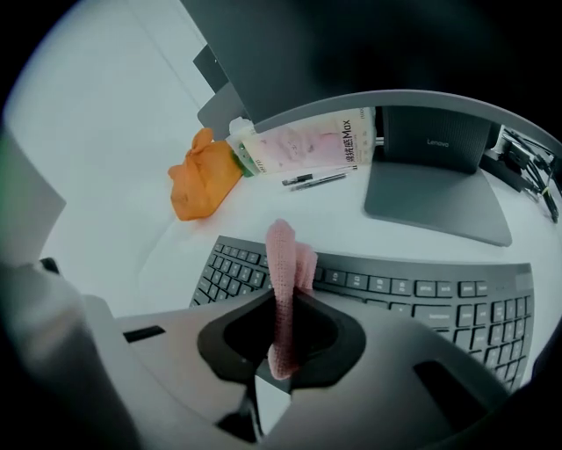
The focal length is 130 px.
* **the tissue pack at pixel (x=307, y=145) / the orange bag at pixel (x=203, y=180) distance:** 0.272 m
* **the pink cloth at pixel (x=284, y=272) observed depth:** 0.098 m
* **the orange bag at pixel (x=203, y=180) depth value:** 0.309 m
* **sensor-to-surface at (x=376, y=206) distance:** 0.146 m
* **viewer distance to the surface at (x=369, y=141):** 0.177 m
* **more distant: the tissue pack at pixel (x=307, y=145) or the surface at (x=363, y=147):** the tissue pack at pixel (x=307, y=145)
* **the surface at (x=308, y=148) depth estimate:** 0.234 m
